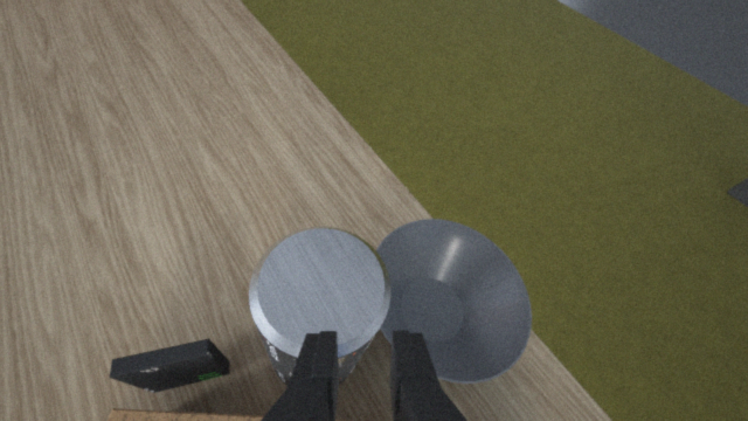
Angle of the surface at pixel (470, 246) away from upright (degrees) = 36
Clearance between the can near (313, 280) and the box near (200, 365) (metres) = 0.028
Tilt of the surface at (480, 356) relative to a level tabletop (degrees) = 50
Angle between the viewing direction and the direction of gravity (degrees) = 38
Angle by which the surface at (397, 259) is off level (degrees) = 49
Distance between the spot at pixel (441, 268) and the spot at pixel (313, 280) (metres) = 0.170
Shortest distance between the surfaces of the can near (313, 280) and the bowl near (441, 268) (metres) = 0.005
